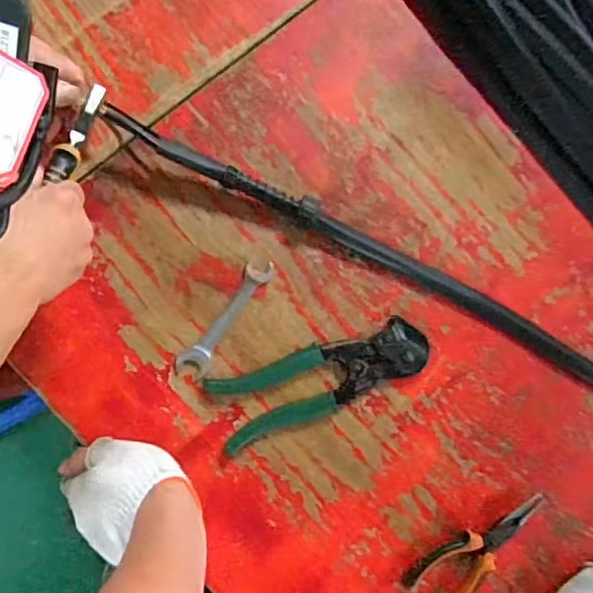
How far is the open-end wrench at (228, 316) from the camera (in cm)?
55.4
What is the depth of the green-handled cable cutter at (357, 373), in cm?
55.6
